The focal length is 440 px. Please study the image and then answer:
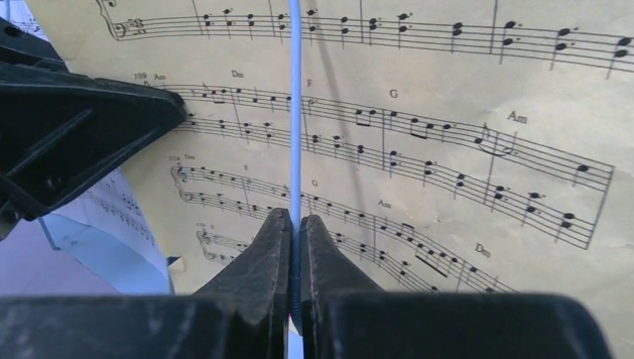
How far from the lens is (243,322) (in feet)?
0.13

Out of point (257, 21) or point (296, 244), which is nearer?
point (296, 244)

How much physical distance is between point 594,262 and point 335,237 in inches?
3.54

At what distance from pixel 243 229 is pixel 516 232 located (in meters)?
0.12

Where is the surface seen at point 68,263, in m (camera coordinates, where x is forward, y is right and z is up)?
(0.759, -0.442, -0.149)

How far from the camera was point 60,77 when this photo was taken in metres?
0.17

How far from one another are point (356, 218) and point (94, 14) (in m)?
0.13

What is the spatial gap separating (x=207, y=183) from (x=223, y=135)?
30 millimetres

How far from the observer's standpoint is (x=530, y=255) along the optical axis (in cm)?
13.2

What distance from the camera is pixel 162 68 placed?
0.17 meters

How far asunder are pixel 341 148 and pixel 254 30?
0.169ft

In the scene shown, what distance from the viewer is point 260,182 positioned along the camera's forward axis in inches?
7.40

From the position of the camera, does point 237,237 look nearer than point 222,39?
No

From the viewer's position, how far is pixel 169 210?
221 millimetres

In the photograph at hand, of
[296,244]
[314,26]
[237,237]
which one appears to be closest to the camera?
[296,244]

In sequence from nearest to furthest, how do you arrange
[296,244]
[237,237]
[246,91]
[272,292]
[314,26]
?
[272,292] → [296,244] → [314,26] → [246,91] → [237,237]

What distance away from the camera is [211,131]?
18.3 centimetres

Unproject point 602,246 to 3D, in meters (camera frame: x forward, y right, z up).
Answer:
(0.119, 0.077, -0.018)

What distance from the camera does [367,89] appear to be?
140mm

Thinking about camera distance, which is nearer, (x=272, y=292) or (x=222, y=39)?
(x=272, y=292)

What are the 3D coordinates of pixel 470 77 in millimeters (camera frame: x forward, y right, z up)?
(122, 43, 29)

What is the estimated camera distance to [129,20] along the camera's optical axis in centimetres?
16.6

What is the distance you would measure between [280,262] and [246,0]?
9.4 cm
